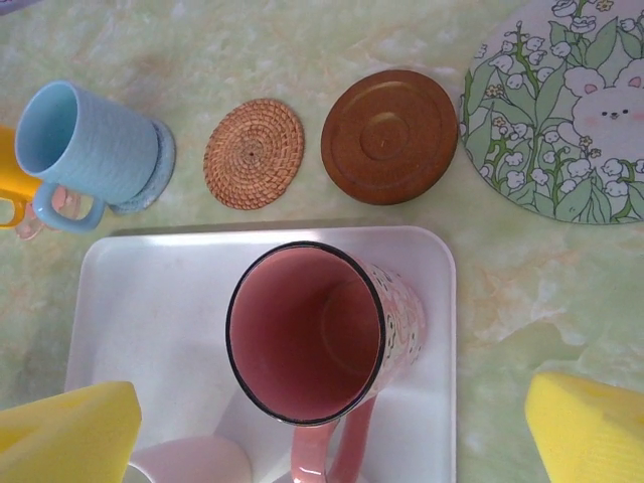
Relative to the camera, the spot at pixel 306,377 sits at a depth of 243 mm.
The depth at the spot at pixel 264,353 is 224 mm.
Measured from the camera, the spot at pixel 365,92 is 321 mm away.
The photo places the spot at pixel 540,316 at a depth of 255 mm.
